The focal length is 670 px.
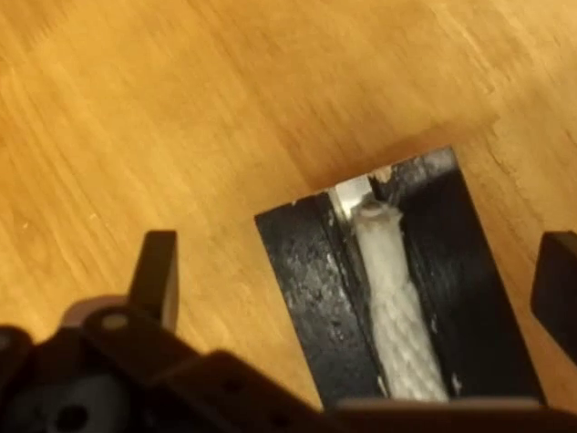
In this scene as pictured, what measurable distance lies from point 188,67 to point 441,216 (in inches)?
5.17

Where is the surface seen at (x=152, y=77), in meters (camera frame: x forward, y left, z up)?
(0.287, 0.060, 0.061)

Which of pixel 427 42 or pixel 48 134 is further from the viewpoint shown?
pixel 48 134

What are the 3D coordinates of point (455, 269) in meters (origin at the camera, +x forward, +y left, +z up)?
(0.214, -0.051, -0.016)

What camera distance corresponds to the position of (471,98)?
0.853 feet

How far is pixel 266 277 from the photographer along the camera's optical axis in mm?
288

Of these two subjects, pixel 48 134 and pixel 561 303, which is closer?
pixel 561 303

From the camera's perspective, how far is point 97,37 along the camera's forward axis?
0.951 feet

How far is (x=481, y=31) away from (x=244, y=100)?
96 mm

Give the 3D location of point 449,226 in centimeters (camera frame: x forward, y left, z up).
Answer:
(21.2, -5.0, -0.3)

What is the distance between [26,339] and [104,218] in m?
0.20

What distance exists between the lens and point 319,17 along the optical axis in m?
0.27

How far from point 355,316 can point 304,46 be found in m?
0.11

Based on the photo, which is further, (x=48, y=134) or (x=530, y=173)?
(x=48, y=134)

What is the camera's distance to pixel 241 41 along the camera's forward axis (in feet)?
0.91

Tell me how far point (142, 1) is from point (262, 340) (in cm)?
15.6

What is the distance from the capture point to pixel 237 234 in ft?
0.94

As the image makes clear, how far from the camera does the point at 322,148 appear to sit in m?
0.28

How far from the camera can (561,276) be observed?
155mm

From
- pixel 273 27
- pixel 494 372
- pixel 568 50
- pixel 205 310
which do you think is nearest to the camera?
pixel 494 372

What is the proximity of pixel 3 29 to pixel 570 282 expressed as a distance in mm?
264

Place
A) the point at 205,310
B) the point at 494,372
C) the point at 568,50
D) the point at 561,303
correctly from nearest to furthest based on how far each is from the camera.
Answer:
1. the point at 561,303
2. the point at 494,372
3. the point at 568,50
4. the point at 205,310

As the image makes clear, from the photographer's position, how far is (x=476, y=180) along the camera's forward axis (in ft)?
0.87
